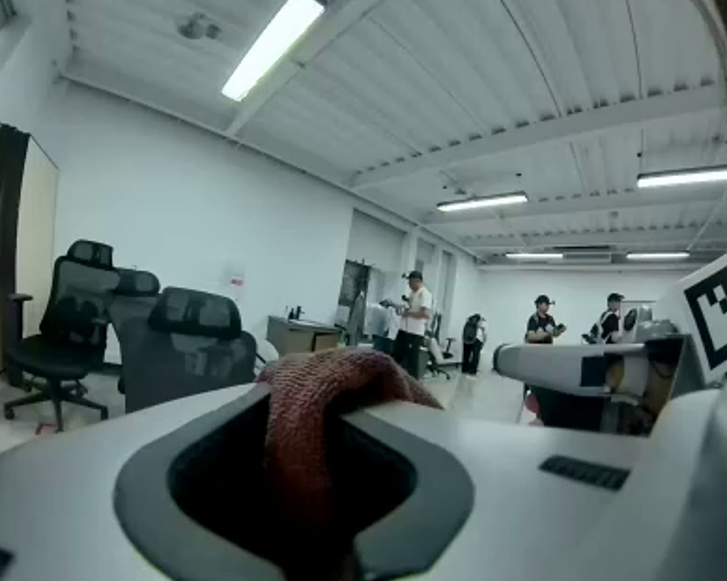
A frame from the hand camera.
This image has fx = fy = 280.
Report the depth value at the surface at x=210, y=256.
2.81 meters
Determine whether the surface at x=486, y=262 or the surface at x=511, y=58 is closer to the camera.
the surface at x=511, y=58
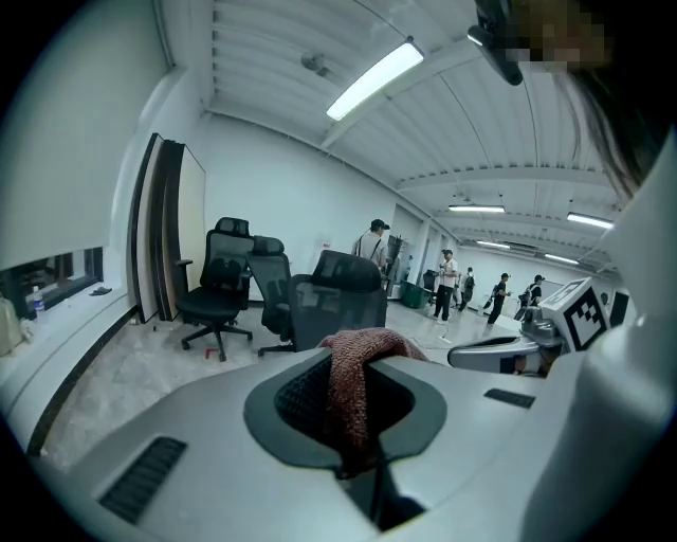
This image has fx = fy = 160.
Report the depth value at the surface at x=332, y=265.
0.71 meters
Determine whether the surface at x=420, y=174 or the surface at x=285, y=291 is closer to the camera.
the surface at x=285, y=291
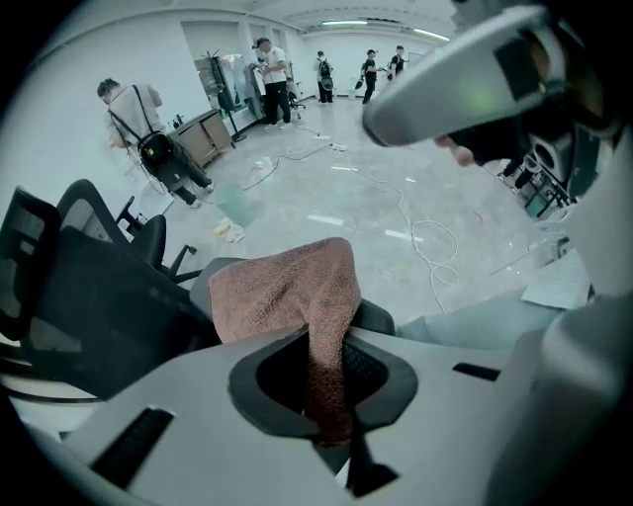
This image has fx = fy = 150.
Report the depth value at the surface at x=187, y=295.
0.30 meters
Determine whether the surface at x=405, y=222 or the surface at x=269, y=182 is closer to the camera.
the surface at x=405, y=222
